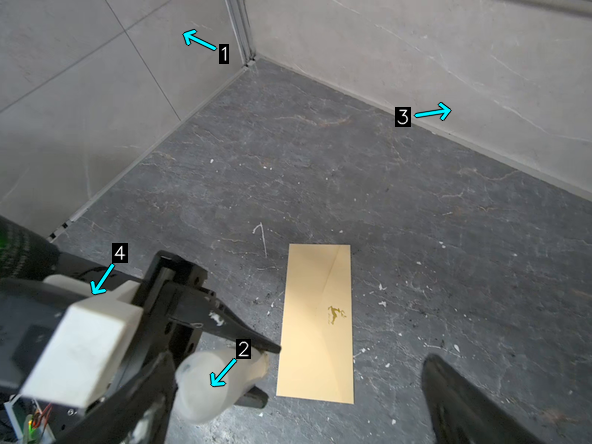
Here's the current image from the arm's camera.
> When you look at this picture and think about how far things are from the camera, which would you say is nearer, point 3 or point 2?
Point 2 is closer.
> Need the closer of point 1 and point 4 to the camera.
Closer: point 4
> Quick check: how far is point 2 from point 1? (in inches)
I get 29.8 inches.
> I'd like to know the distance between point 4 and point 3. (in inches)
24.1 inches
